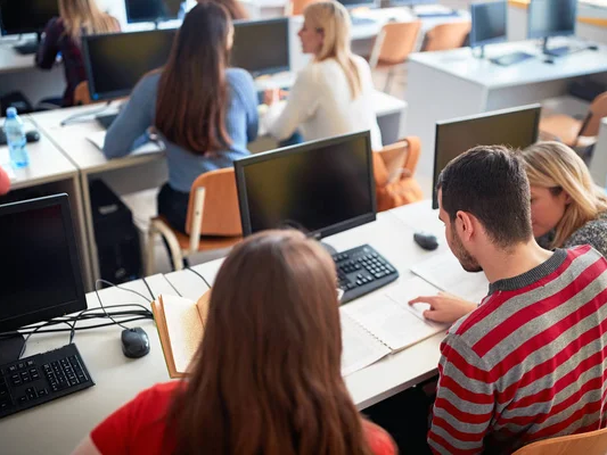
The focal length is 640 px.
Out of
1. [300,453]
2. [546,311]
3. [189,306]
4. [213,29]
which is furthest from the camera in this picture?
[213,29]

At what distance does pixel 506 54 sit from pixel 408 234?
2.82 metres

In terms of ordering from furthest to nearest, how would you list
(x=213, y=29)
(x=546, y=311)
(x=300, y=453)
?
1. (x=213, y=29)
2. (x=546, y=311)
3. (x=300, y=453)

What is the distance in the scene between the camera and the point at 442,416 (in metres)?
1.38

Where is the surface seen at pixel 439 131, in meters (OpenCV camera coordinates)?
(0.44, -0.31, 2.08)

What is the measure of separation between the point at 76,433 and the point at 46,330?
0.39 metres

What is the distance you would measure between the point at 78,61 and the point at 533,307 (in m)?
3.23

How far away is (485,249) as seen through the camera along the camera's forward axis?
1.38 meters

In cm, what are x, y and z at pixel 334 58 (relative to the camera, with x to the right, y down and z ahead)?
(14, -77, 291)

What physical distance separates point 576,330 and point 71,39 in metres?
3.27

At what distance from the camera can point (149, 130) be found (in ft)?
9.53

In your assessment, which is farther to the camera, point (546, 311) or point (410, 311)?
point (410, 311)

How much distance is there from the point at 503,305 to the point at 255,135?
1898 millimetres

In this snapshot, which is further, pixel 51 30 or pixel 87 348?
pixel 51 30

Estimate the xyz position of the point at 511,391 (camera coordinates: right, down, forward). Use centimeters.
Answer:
(42, 33, 130)

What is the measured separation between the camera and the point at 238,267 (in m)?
0.90

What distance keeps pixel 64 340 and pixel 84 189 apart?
1.23 meters

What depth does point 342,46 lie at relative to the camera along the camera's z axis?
2892 millimetres

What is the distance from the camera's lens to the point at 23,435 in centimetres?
135

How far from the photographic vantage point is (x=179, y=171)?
2.76 metres

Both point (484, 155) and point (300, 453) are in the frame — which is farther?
point (484, 155)

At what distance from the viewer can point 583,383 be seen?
136cm

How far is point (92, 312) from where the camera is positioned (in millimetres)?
1731
